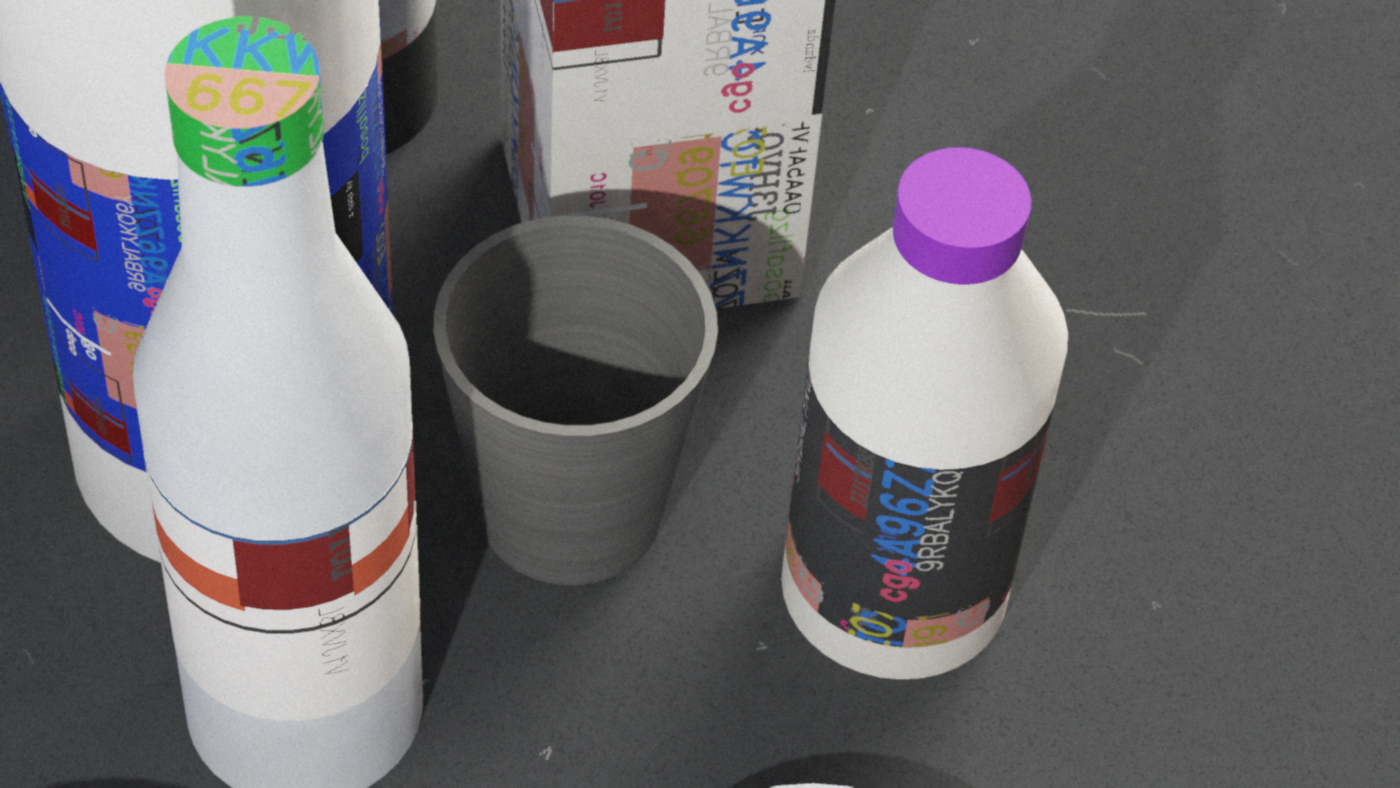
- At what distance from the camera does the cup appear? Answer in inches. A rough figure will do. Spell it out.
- thirty-two inches
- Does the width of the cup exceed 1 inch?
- yes
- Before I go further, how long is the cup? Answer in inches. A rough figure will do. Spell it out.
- four inches
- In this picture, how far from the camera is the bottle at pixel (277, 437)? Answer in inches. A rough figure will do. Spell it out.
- twenty-five inches
